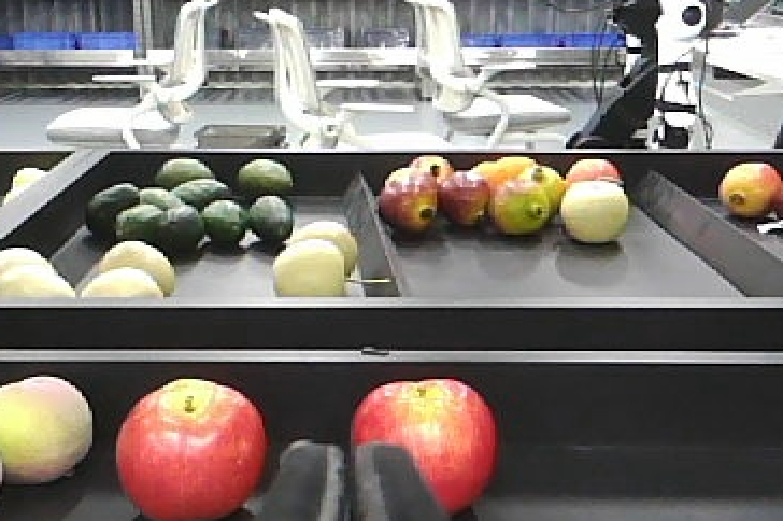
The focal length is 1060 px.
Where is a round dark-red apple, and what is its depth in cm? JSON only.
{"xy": [439, 418], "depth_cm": 68.8}
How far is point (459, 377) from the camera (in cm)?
79.9
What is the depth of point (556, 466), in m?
0.787
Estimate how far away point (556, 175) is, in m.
1.442
